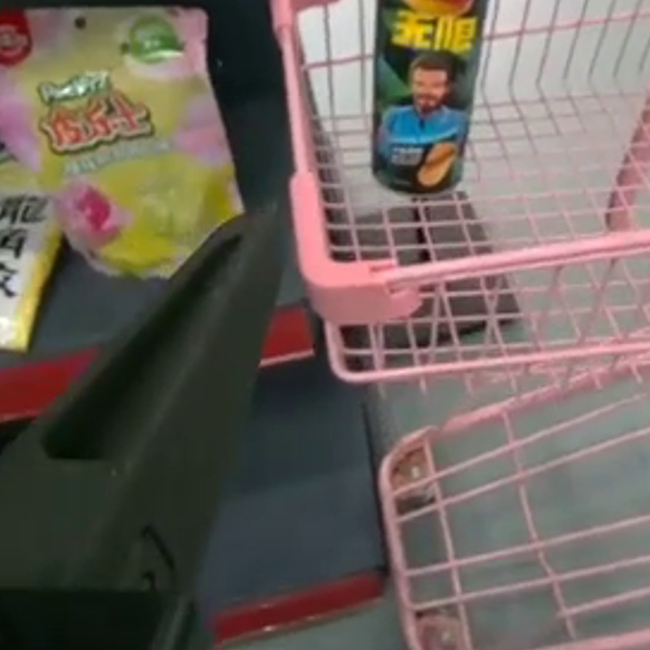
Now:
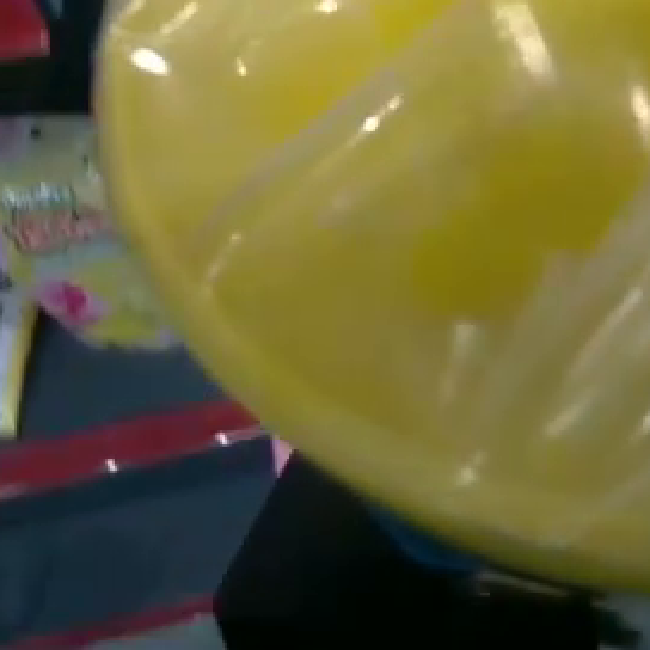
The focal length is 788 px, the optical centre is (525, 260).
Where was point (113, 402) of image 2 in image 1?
[124, 324]
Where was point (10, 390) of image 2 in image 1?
[24, 312]
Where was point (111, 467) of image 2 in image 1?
hidden
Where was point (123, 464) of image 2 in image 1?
hidden
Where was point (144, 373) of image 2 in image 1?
[157, 299]
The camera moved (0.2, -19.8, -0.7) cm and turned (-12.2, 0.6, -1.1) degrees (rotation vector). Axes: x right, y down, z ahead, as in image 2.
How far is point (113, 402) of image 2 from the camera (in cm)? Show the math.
Match in image 1: (124, 324)
Lens distortion: small
Corrected for the turn = (124, 324) rotated by (12.2, -0.6, 1.1) degrees = (111, 147)
Disparity in y = 147 − 402 = -255 px
Pixels from centre = 147 − 260 = -113 px
Depth = (focal length × move down − pixels from centre × move ahead) ÷ disparity = (788 × (-19.8) − (-113) × (-0.7)) ÷ (-255) = (-15602.4 − 79.1) ÷ (-255) = -15681.5 ÷ (-255) = 61.5 cm
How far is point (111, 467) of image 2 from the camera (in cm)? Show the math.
Match in image 1: hidden, so can't triangulate
Depth by eye ≈ 60.0 cm
